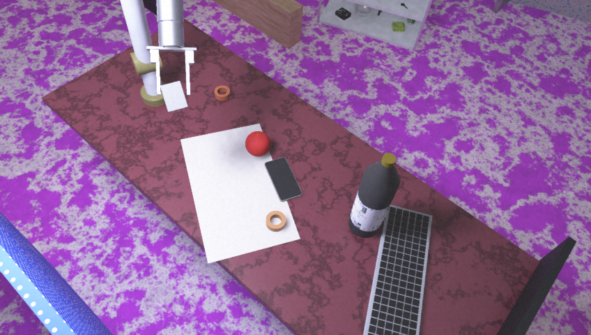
What's the z-distance of the phone at (283,179) from the camera? [feet]
I'd say 4.3 feet.
What's the z-distance of point (471,96) from the camera? [feet]
I'd say 8.9 feet.
What's the z-distance of the keyboard at (399,274) from the camera? [feet]
I'd say 3.8 feet.
What's the z-distance of point (357,170) from the camera? [feet]
I'd say 4.5 feet.
What's the z-distance of the block at (173,96) from the camera? [feet]
I'd say 3.3 feet.
